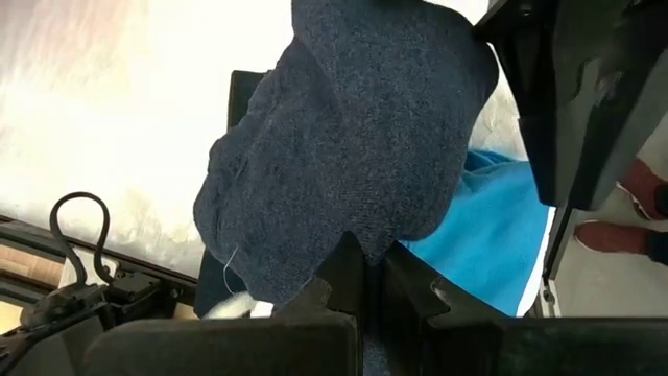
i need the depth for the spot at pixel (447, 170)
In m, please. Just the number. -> 0.108
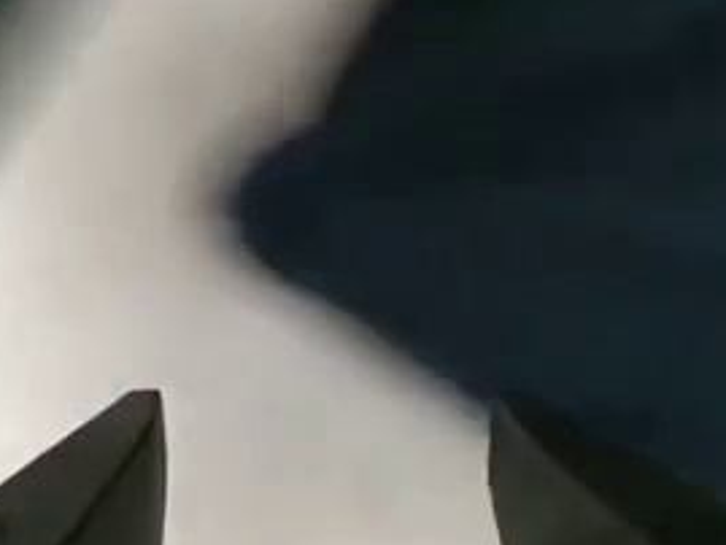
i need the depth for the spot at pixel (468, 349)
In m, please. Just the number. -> 0.206
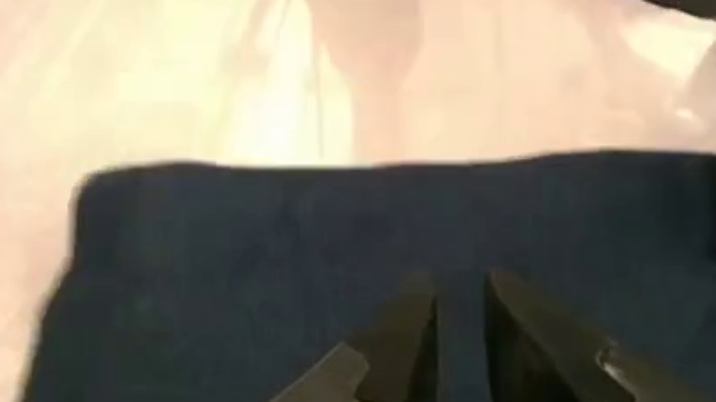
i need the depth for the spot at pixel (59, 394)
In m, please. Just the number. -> 0.198
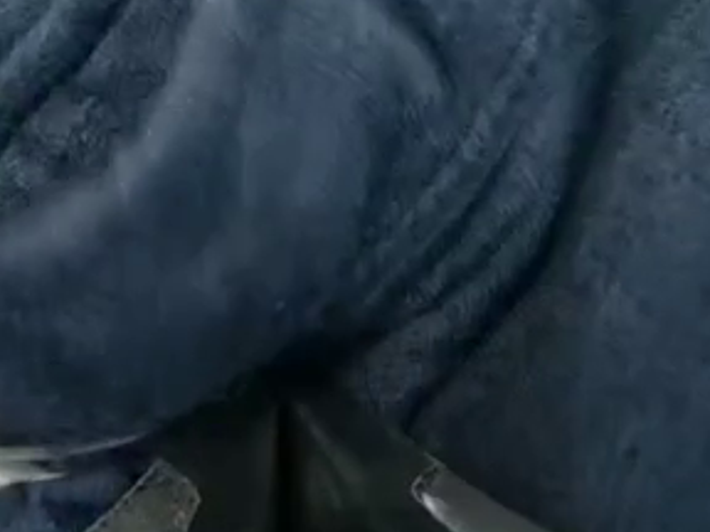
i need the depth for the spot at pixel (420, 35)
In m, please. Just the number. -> 0.098
